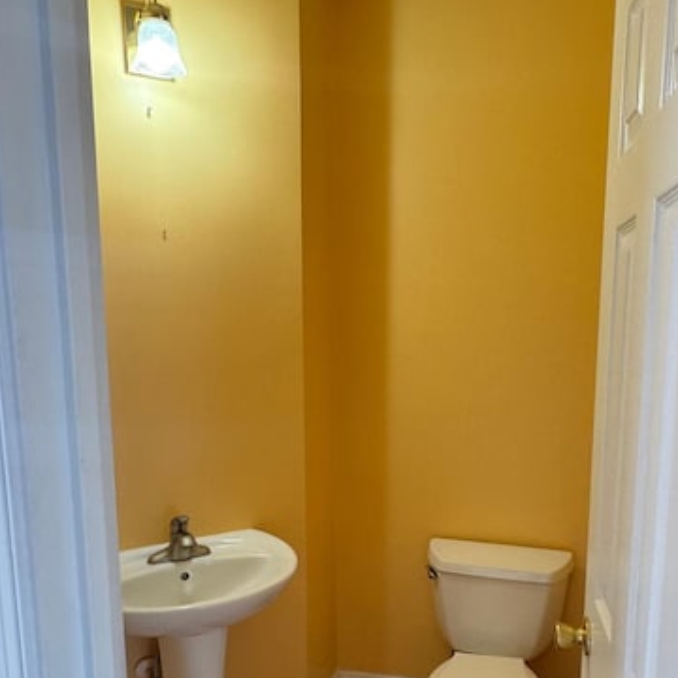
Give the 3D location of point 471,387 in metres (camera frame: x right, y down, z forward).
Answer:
(0.44, 0.16, 2.15)

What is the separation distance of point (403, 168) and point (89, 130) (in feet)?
5.25

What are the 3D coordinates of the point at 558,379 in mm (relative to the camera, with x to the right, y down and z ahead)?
(708, 133, 2061)

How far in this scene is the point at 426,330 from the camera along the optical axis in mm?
2191

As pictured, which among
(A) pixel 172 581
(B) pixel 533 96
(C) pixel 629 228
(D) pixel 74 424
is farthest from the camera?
(B) pixel 533 96

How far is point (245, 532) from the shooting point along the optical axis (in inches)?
75.5

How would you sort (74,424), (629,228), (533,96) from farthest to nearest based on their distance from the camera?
(533,96) → (629,228) → (74,424)

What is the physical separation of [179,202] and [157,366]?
1.43ft

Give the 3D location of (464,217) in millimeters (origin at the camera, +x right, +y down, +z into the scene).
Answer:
(408, -379, 2137)

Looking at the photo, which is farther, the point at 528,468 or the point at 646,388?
the point at 528,468

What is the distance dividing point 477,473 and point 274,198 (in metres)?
1.08

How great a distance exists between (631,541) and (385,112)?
1703 mm

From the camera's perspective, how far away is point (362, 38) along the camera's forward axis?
221 cm

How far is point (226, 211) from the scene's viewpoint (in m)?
1.90

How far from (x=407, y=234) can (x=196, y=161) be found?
691 mm

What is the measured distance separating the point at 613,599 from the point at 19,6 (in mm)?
992

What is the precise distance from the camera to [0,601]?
2.01 ft

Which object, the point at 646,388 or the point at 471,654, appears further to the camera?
the point at 471,654

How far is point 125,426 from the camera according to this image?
1787 millimetres

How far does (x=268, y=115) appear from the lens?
193cm

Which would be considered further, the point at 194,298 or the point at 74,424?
the point at 194,298

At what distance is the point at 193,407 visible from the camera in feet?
6.15

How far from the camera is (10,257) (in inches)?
24.0
